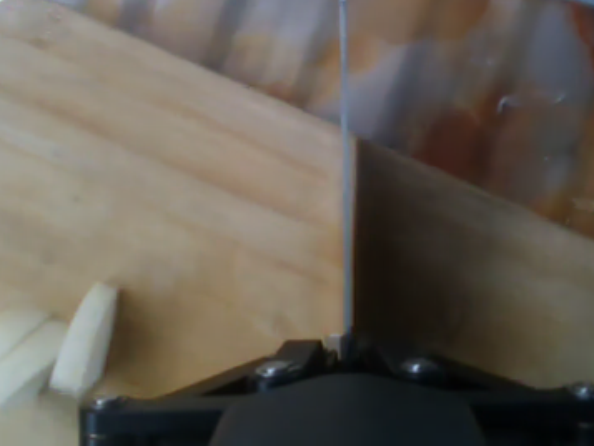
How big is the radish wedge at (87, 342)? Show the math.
Actual size ≈ 3.9 cm
Opposite edges: (70, 395), (106, 286)
Size in pixels = √((106 − 70)² + (395 − 286)²) = 115 px
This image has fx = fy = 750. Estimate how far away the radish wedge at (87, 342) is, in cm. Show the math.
Distance = focal length × actual size / size in pixels = 750 × 3.9 / 115 = 25.4 cm
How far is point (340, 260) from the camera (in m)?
0.287
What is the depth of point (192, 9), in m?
0.317
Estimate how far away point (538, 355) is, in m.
0.283
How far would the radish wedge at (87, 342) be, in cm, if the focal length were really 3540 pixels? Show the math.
Distance = focal length × actual size / size in pixels = 3540 × 3.9 / 115 = 120.1 cm
